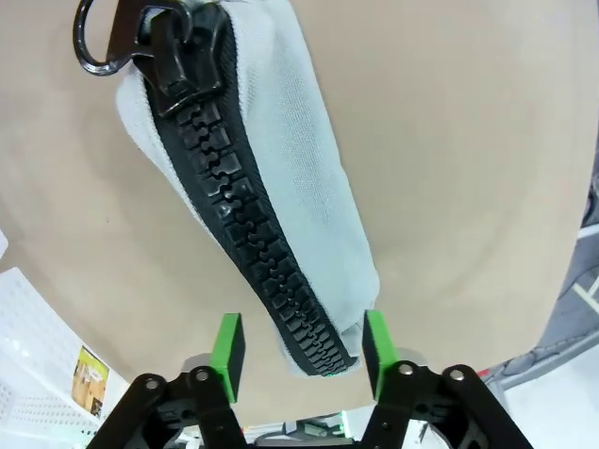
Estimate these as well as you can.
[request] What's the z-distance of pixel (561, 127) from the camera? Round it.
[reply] 19 cm
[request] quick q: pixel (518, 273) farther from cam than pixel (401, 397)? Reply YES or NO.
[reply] YES
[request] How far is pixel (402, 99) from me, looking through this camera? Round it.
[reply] 18 cm
